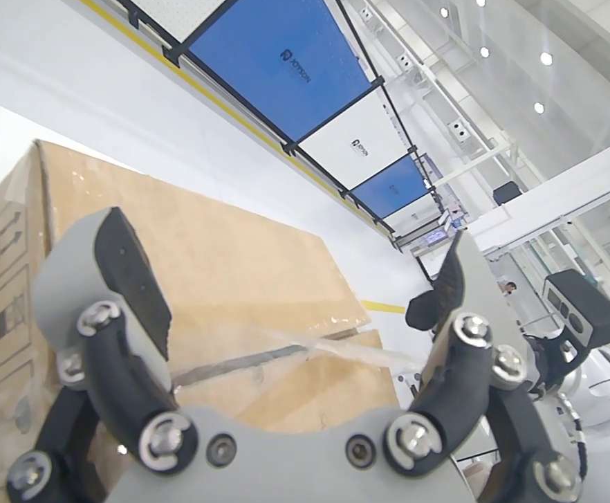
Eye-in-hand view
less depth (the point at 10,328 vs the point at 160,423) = the point at 160,423
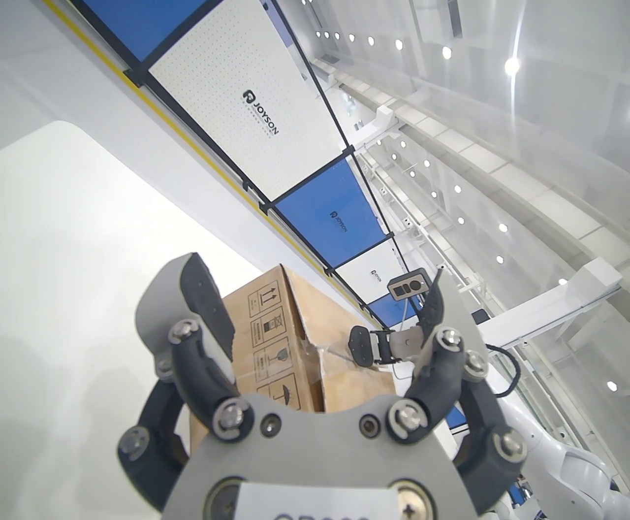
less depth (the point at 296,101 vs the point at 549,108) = the point at 296,101
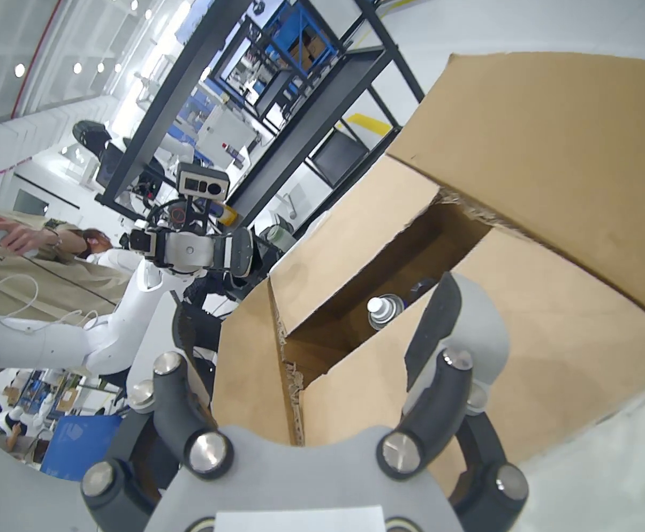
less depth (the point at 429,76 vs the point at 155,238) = the point at 155,238
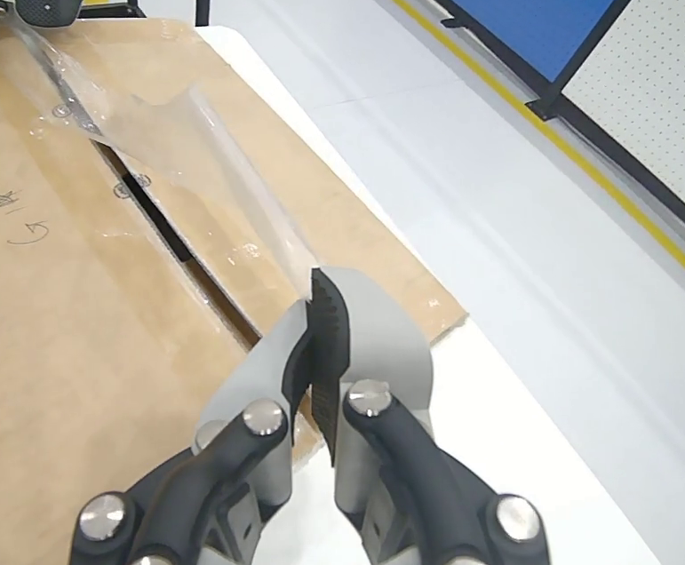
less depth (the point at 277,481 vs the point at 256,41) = the point at 277,481
